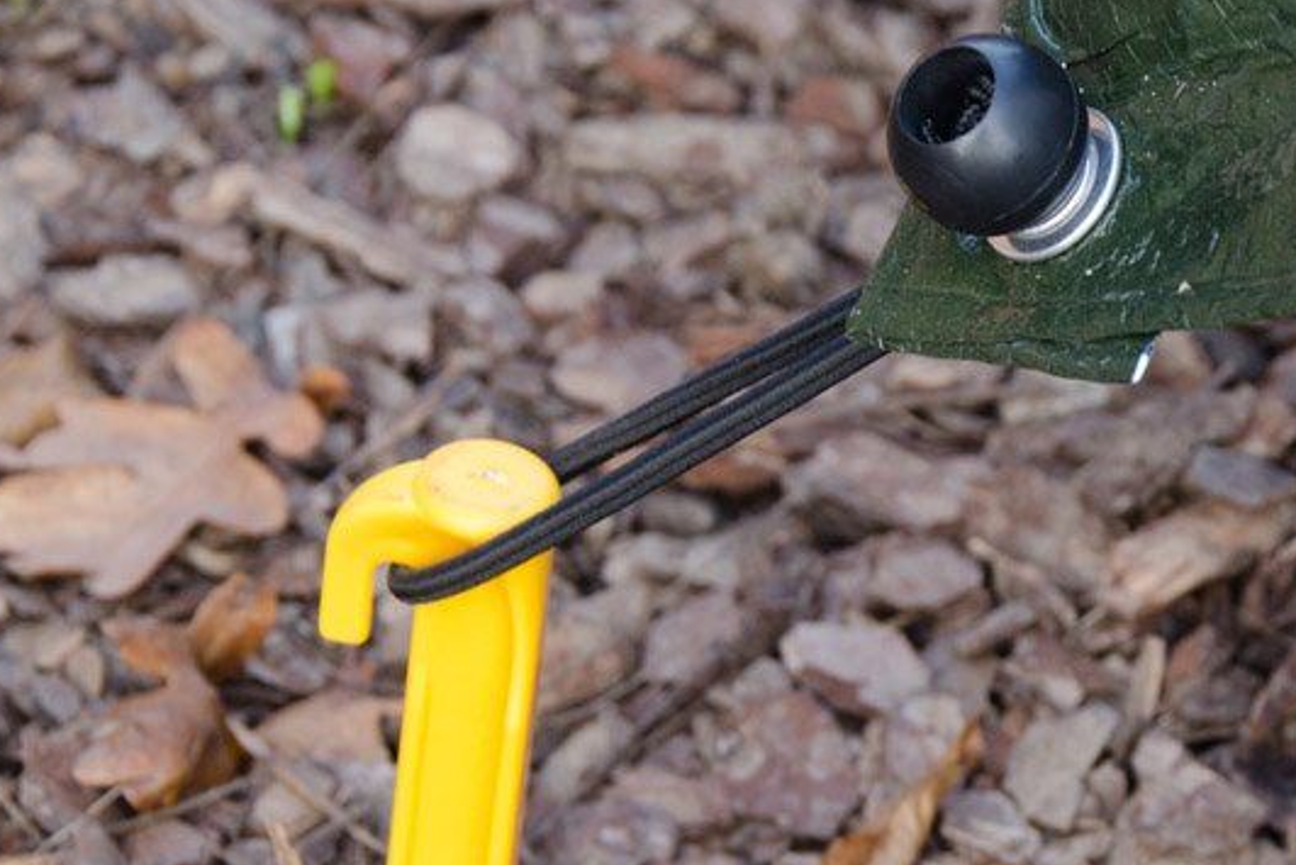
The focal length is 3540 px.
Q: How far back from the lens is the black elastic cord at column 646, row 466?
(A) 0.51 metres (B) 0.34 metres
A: A
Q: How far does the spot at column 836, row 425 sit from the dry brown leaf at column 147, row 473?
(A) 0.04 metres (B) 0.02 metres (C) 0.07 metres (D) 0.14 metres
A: D
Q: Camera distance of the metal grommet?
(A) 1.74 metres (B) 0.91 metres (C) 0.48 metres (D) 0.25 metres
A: C
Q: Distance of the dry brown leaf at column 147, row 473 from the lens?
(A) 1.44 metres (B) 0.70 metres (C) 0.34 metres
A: B
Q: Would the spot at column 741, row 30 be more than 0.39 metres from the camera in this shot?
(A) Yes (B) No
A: A
